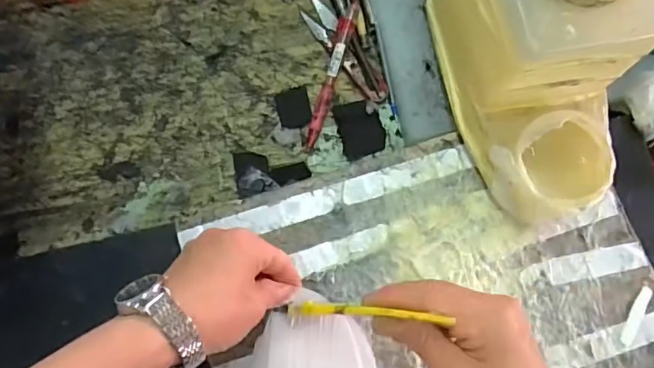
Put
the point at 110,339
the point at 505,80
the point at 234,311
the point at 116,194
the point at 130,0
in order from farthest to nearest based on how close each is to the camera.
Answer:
the point at 130,0 → the point at 116,194 → the point at 505,80 → the point at 234,311 → the point at 110,339

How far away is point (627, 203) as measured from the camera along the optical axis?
411mm

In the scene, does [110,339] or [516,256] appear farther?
[516,256]

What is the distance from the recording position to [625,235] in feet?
1.307

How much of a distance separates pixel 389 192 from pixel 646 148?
8.88 inches

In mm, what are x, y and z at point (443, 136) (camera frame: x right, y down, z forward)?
(95, -39, 408)

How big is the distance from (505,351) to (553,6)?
20.3 centimetres

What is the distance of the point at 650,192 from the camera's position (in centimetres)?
41.5

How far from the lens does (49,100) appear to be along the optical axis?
1.439 feet

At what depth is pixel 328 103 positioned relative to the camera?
43.7cm

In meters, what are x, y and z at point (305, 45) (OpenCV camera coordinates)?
(-0.019, -0.127, 0.459)

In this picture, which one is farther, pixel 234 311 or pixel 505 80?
pixel 505 80

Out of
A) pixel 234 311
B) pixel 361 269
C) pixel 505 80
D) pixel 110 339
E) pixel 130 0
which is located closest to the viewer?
pixel 110 339

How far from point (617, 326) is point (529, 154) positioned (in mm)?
146

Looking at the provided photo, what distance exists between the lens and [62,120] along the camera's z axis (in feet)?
1.428

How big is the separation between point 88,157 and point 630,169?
0.455 metres

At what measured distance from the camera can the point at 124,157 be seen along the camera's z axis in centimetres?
42.9

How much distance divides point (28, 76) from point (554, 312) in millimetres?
478

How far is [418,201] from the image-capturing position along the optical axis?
0.393 meters

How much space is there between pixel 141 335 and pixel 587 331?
318mm

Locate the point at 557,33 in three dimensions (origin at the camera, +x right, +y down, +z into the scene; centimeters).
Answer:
(13.9, -9.1, 29.8)

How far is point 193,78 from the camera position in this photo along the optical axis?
44.5cm

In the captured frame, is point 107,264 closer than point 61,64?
Yes
